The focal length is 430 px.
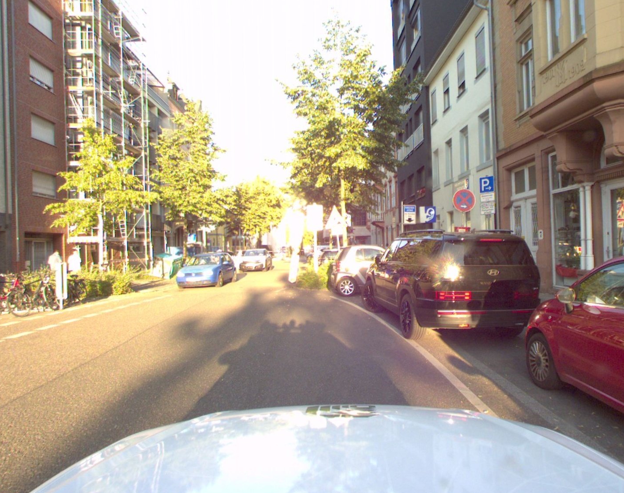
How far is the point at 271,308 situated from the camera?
10.4m

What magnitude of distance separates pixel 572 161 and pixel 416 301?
5.82 m

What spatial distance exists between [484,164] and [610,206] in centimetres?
701

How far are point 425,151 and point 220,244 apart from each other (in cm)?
4457

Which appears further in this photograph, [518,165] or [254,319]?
[518,165]

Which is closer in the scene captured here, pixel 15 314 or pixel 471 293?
pixel 471 293

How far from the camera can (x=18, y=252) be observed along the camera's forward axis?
2036 centimetres

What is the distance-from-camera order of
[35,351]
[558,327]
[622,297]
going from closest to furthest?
[622,297], [558,327], [35,351]

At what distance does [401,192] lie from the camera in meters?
30.7

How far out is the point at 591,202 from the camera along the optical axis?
9342 millimetres

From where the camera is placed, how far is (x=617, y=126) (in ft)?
25.1

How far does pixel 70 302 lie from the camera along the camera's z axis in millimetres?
12819

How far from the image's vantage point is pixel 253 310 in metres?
10.1

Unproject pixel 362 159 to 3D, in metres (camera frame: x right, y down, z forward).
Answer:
(2.00, -3.37, 16.71)

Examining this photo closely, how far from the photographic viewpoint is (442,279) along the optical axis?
19.5ft

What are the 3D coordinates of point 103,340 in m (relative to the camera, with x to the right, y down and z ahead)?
(-3.50, 1.57, 7.47)

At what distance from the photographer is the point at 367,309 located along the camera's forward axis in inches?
390

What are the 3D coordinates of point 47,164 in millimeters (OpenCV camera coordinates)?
(-13524, -4146, 22815)

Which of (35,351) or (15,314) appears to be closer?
(35,351)

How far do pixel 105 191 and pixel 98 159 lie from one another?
1227mm

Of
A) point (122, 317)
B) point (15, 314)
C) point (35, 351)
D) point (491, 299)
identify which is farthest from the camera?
point (15, 314)

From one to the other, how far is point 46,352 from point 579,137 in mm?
11097

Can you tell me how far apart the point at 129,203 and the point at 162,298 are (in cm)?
454
